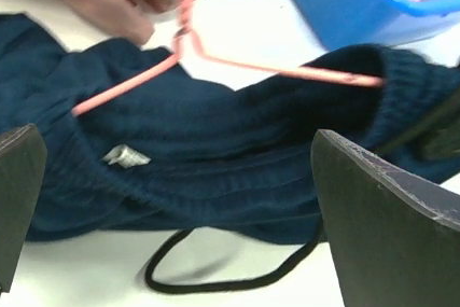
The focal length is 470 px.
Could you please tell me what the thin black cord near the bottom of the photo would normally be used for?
Tying, fastening or pulling something.

you're the gripper. is the point at (x=201, y=193) less than 20 cm from your fingertips? Yes or no?
yes

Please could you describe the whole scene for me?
A dark blue piece of fabric lies across a white surface, with a pinkish-orange cord stretched over it and a black cord looping below. A small shiny, pale object rests on the fabric, and part of something bright blue is at the top right. Dark gripper fingers reach in from the lower left and right, and what looks like part of a hand is at the top left.

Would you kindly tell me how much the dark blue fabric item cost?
Sorry, the photo can't show its price.

